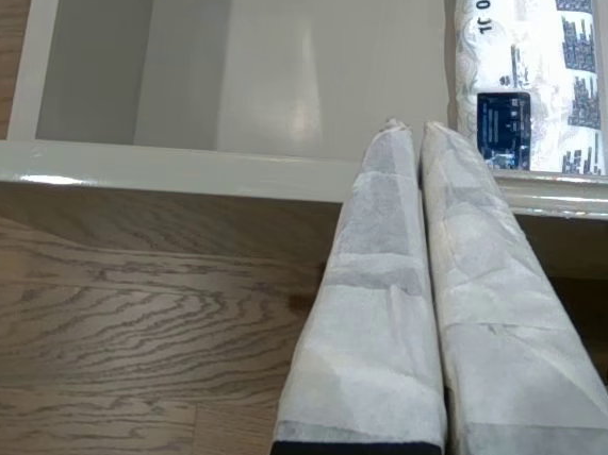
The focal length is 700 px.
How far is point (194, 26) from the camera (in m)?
0.54
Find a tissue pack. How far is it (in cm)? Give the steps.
Position in the image: (530, 72)
Edge pixels: (455, 62), (599, 52)
Size in pixels = sqrt((599 - 455)^2 + (62 - 52)^2) = 144 px
Physical size: about 10.2 cm
Depth = focal length * physical size / size in pixels = 700 * 10.2 / 144 = 49.6 cm
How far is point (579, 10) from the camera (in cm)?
50.4
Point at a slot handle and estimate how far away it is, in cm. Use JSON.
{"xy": [597, 198], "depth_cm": 29.5}
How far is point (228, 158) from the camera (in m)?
0.30
